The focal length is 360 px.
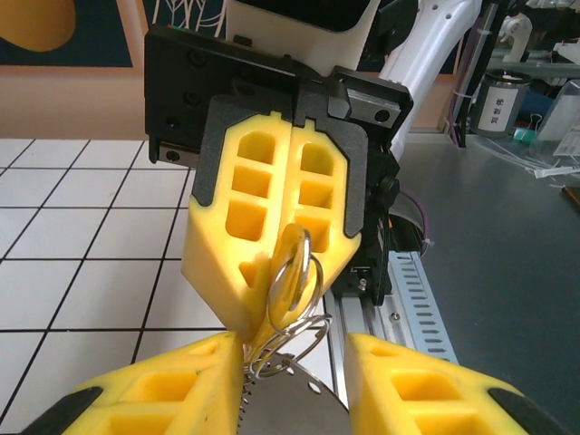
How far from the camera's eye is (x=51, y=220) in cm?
49.9

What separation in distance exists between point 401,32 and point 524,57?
42.96 inches

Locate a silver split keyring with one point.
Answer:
(304,337)

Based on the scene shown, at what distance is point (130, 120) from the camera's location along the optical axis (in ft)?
2.300

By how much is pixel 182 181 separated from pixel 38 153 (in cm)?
27.9

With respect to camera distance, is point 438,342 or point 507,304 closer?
point 438,342

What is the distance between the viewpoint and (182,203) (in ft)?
1.761

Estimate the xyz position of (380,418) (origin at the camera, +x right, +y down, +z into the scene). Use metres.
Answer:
(0.016, 0.034, 0.060)

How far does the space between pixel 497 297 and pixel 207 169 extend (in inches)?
17.29

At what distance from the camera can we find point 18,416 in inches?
12.44

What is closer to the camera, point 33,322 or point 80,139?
point 33,322

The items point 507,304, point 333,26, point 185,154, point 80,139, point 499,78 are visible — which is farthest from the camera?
point 80,139

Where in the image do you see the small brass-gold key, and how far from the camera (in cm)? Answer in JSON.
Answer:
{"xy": [288, 283], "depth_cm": 8.0}

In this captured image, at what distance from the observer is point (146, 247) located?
46.8 centimetres

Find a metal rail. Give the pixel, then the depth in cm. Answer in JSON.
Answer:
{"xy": [412, 299], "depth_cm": 42.1}

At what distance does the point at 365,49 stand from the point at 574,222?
1.640 feet

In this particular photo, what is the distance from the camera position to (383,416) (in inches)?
2.29

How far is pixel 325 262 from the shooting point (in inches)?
3.95

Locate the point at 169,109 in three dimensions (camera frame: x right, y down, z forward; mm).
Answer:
(-44, -41, 134)

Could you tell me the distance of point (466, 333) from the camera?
15.40 inches
